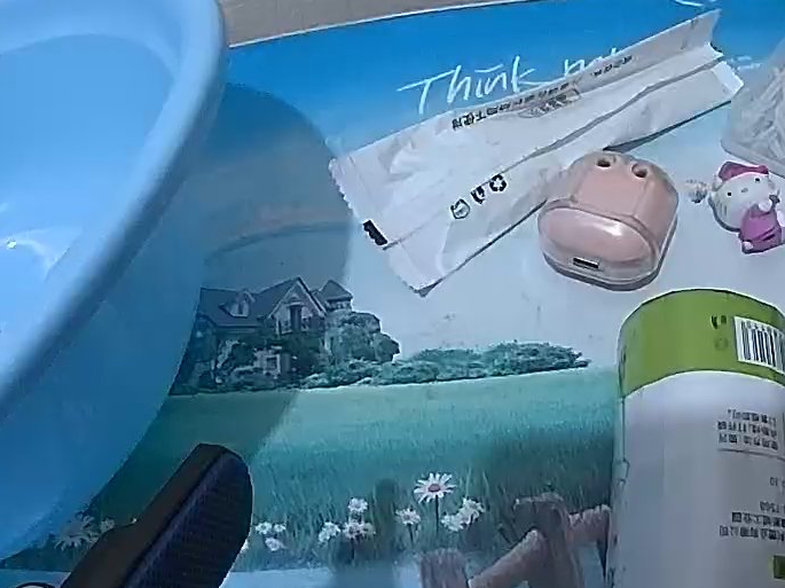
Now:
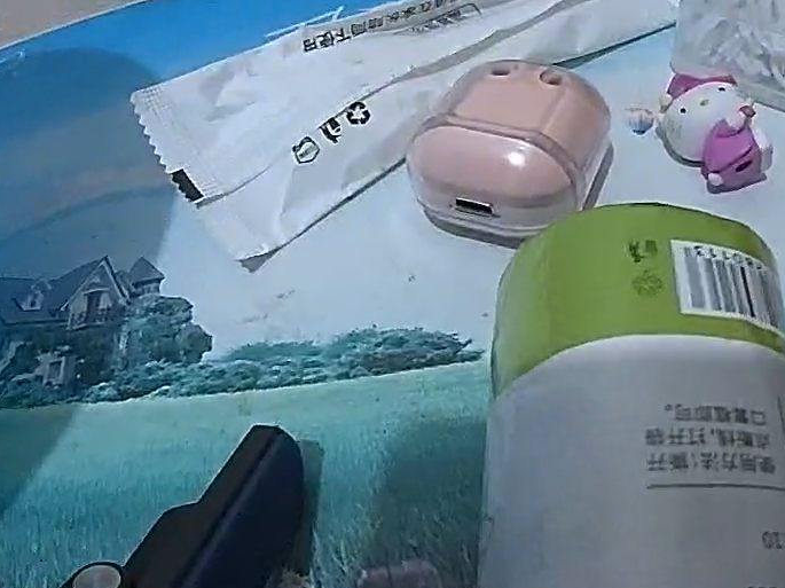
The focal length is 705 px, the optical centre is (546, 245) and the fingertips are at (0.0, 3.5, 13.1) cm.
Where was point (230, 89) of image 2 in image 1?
[400, 159]
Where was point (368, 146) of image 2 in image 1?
[504, 207]
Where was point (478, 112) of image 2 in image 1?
[591, 200]
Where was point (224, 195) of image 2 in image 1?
[400, 240]
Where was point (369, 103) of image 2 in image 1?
[506, 176]
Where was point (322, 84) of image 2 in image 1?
[471, 160]
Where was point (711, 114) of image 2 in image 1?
[748, 198]
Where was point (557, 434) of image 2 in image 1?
[667, 420]
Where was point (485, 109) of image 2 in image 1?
[595, 197]
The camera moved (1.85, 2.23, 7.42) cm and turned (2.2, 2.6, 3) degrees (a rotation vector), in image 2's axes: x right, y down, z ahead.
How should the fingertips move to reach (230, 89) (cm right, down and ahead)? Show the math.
Same point in image 1: (400, 159)
Lens distortion: too large to triangulate
Depth ~ 16.5 cm
Right of the camera ~ -8.1 cm
Down from the camera ~ -4.0 cm
From the fingertips = (right, down, depth) - fingertips = (-8.1, -4.0, 16.5) - (0.0, 3.5, 13.1) = (-8.1, -7.5, 3.4) cm
Between the fingers? no
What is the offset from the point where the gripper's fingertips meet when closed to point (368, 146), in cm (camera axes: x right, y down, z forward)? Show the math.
Same point in image 1: (504, 207)
Lens distortion: small
Corrected for the turn = (504, 207) rotated by (-2.2, -2.6, -3) degrees = (471, 237)
Shift in x = 471 - 368 = 103 px
Pixels from centre = 471 - 546 = -75 px
Depth = (focal length * move right - pixels from centre * move ahead) / shift = (705 * 1.85 - (-75) * 7.42) / 103 = (1304.25 - (-556.5)) / 103 = 1860.75 / 103 = 18.1 cm
Right of the camera = (x - centre x) * depth / focal length = (368 - 546) * 18.1 / 705 = -4.6 cm
Down from the camera = (y - centre y) * depth / focal length = (146 - 245) * 18.1 / 705 = -2.5 cm
From the fingertips = (right, down, depth) - fingertips = (-4.6, -2.5, 18.1) - (0.0, 3.5, 13.1) = (-4.6, -6.0, 5.0) cm
Between the fingers? no
